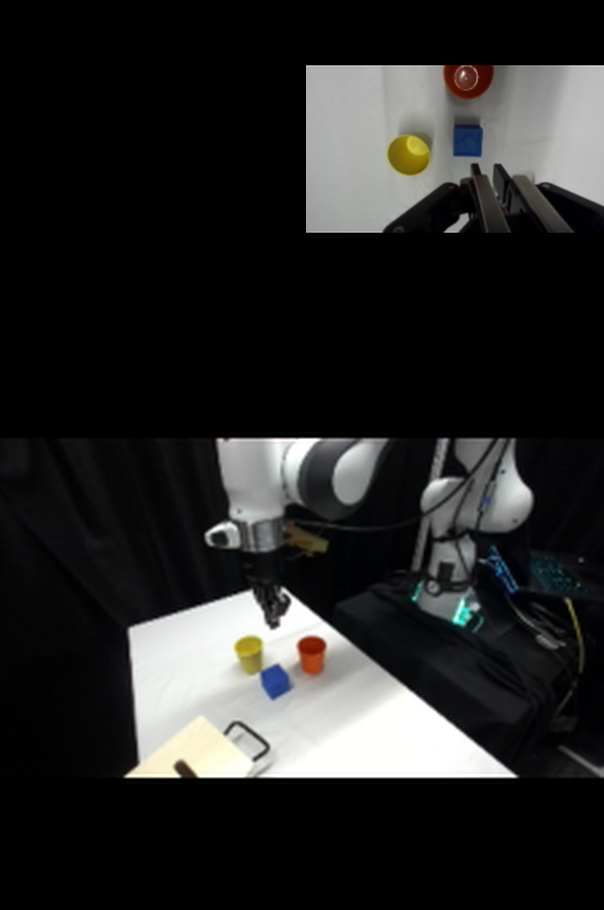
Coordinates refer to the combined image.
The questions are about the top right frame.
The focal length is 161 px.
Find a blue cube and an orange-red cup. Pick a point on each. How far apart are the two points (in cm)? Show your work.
Blue cube: pixel (469, 140), depth ≈ 32.2 cm
Orange-red cup: pixel (467, 80), depth ≈ 32.9 cm
Offset in the image plane ≈ 12.3 cm
Depth offset = 32.9 − 32.2 = 0.7 cm
Distance = √(offset in the image plane² + depth offset²) = √(12.3² + 0.7²) = 12.3 cm
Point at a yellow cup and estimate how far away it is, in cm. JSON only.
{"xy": [408, 155], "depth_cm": 36.5}
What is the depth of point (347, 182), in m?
0.404
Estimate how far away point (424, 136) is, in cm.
34.0
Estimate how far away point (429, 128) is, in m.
0.363
